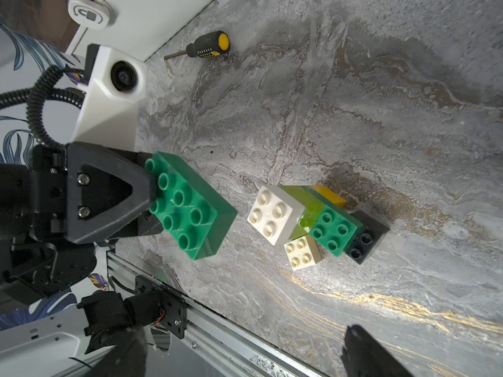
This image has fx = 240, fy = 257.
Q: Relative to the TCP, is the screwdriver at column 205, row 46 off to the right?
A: nope
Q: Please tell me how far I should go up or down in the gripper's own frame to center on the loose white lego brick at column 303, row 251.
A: down 2.9 in
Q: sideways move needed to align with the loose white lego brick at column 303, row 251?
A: right 2.4 in
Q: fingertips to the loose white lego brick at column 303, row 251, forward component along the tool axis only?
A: about 6.1 in
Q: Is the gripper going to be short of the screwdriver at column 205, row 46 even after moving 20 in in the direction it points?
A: nope
